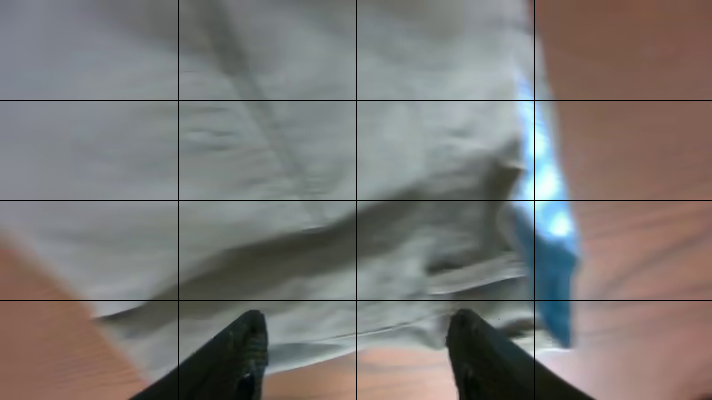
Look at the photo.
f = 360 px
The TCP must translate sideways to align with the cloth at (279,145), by 4.2 cm to the left.
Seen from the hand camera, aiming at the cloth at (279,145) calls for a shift up.
